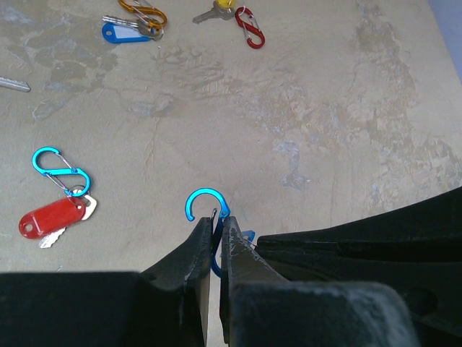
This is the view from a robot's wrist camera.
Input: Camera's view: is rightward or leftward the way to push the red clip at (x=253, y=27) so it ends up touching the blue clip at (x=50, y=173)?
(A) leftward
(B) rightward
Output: A
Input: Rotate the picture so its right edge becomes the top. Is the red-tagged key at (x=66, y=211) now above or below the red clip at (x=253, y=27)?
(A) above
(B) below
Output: B
